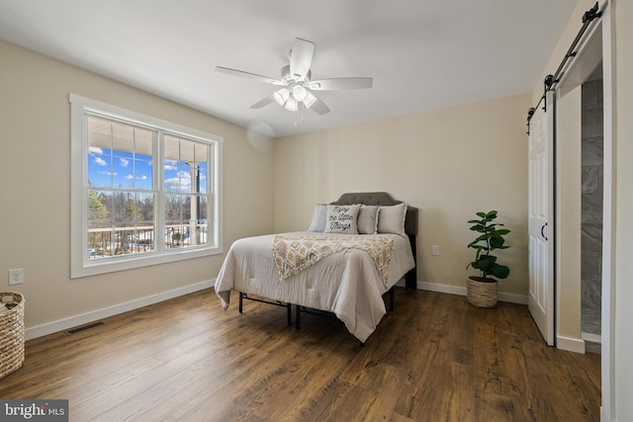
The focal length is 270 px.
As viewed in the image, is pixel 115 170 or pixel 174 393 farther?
pixel 115 170

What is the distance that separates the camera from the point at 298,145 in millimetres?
4785

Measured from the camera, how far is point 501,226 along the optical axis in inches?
128

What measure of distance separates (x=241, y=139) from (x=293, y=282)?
9.34 ft

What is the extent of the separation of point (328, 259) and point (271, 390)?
957 mm

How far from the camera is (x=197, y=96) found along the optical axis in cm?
319

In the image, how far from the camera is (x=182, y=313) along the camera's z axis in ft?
9.30

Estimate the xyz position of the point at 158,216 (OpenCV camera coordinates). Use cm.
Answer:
(-192, 7, 333)

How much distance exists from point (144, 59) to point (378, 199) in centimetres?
308

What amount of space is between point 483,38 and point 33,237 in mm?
3995

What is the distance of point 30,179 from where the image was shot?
2283 mm

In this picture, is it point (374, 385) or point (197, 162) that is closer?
point (374, 385)

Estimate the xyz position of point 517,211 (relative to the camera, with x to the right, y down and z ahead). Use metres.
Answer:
(2.33, 0.00, 3.16)

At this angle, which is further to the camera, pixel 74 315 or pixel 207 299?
pixel 207 299

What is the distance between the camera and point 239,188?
4.31 metres

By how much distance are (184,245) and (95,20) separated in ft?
8.32

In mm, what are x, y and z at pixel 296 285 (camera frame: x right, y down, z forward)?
(-171, 627, 2309)

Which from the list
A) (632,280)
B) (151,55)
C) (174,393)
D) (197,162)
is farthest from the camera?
(197,162)

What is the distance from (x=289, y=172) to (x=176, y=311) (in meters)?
2.84

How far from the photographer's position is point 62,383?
1671mm

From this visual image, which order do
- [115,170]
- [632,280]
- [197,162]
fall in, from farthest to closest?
[197,162]
[115,170]
[632,280]

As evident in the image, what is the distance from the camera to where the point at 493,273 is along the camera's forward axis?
9.66 ft

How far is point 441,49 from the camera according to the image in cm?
225
